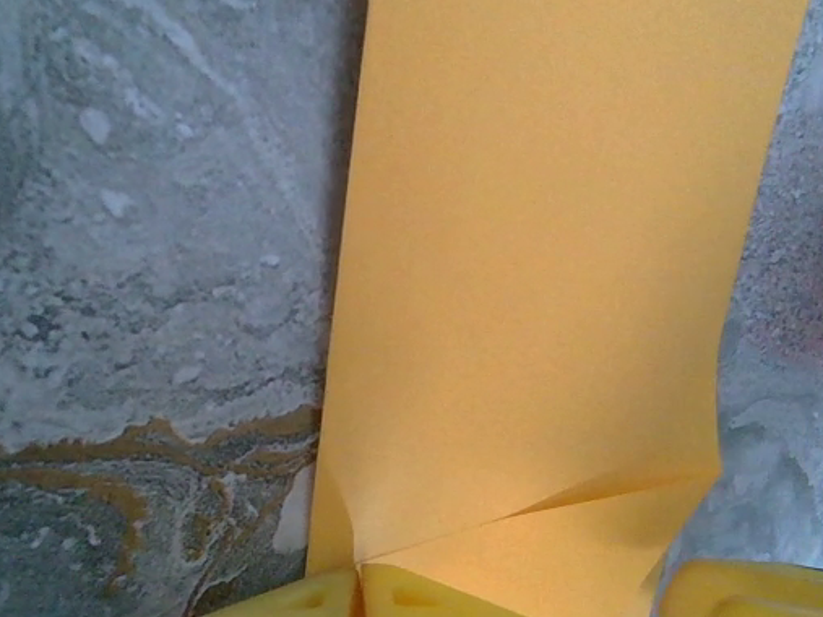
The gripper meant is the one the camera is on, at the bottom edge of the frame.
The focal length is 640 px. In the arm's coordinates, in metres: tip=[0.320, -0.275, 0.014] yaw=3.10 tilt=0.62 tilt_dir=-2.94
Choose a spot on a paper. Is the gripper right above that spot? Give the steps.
Paper: at (564, 129)
Spot straight below the gripper: (350, 600)
Error right in the image ≈ 0.034 m
Error up in the image ≈ 0.065 m
Image right, in the arm's axes = (cos(yaw), sin(yaw)) = (cos(3.10), sin(3.10)) = (-0.999, 0.042)
Image up, in the arm's axes = (-sin(yaw), cos(yaw)) = (-0.042, -0.999)
Move = error right × image right + error up × image up = 0.034 × (-0.999, 0.042) + 0.065 × (-0.042, -0.999) = (-0.037, -0.064) m
Target = tip + move = (0.320, -0.275) + (-0.037, -0.064) = (0.283, -0.339) m
Distance to move = √((-0.037)² + (-0.064)²) = 0.074 m
Lined up (within 0.02 m)? 0.074 ≥ 0.02, so no
